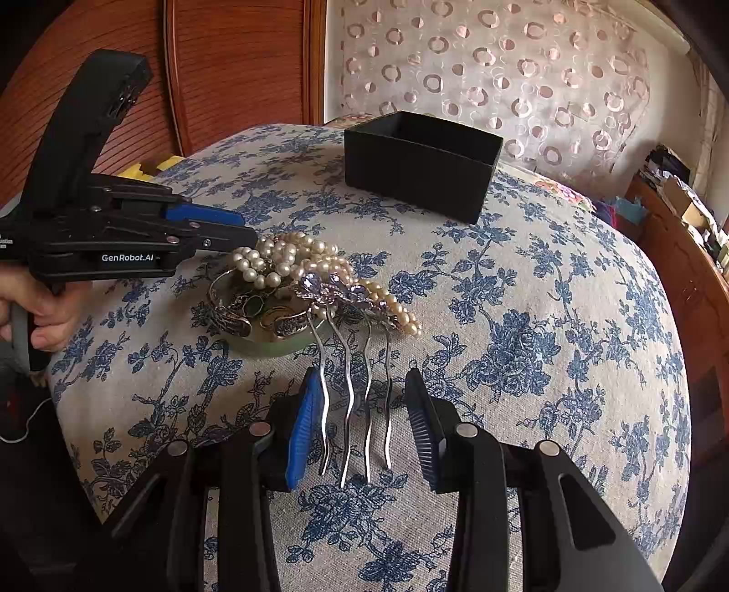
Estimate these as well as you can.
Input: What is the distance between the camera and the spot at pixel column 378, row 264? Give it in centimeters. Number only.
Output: 18.2
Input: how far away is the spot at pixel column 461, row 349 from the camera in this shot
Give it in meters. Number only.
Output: 0.144
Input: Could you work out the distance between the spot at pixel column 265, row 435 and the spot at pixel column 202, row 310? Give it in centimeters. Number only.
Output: 11.4
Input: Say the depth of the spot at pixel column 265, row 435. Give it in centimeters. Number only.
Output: 7.1
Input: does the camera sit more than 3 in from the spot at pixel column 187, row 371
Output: Yes.
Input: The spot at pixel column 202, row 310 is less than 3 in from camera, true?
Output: No.
